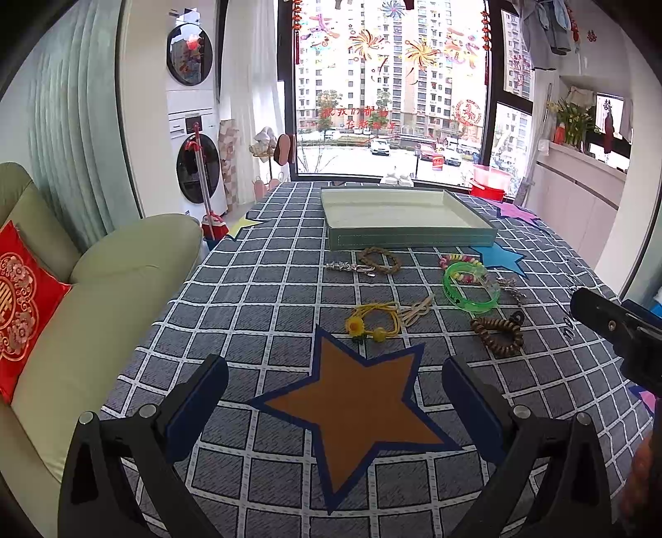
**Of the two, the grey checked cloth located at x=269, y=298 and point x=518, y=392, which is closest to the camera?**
point x=518, y=392

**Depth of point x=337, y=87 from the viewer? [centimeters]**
176.5 centimeters

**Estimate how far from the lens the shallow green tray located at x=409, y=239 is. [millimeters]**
369 millimeters

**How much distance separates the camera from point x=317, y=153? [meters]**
2.189 meters

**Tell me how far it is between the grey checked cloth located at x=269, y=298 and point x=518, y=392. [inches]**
11.0 inches

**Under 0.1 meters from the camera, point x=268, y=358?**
no

